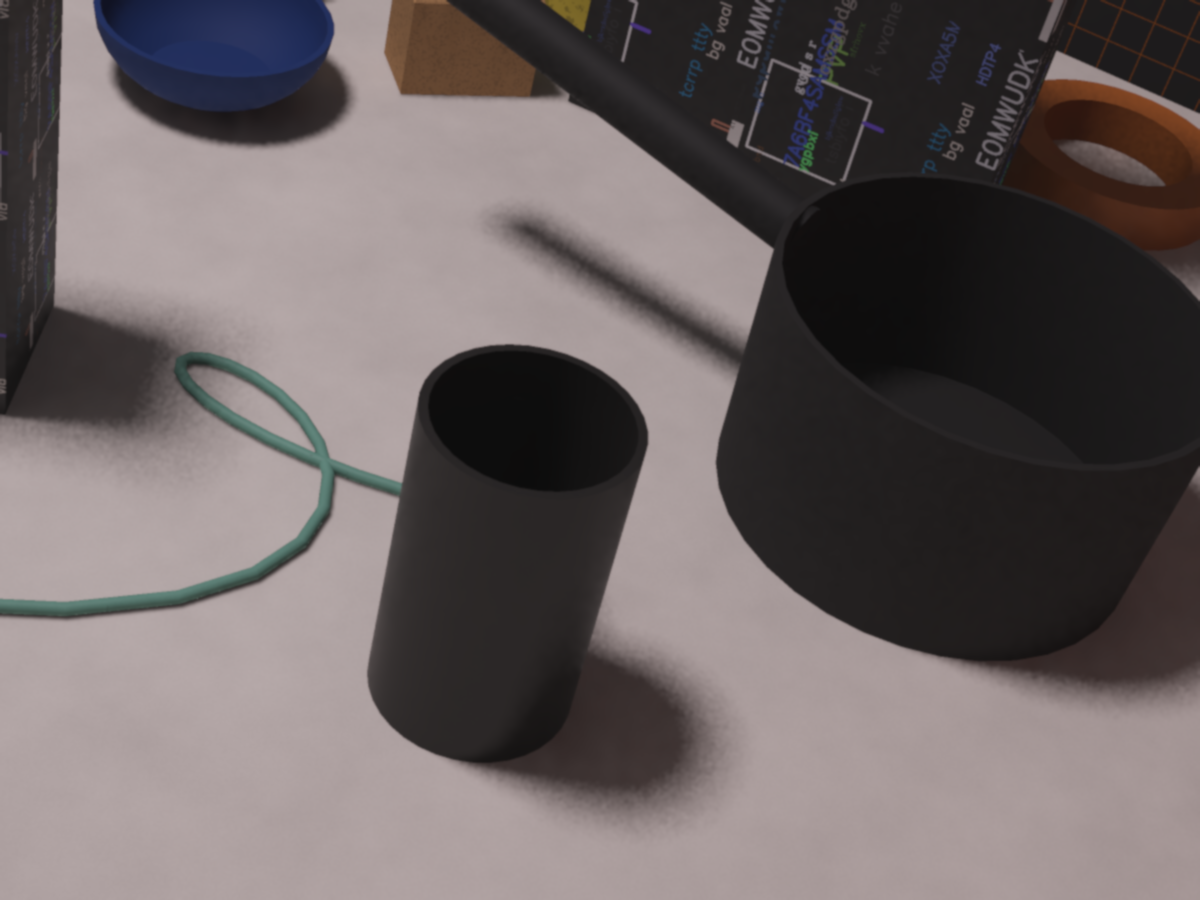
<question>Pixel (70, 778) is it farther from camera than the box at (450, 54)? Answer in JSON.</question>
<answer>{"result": false}</answer>
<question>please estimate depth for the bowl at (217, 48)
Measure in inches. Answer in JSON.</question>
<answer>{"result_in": 34.7}</answer>
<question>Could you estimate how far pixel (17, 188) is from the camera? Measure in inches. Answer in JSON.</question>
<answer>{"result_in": 24.8}</answer>
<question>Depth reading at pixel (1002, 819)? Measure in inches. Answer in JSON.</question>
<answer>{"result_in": 24.9}</answer>
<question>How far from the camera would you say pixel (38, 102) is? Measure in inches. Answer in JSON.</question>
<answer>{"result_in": 25.1}</answer>
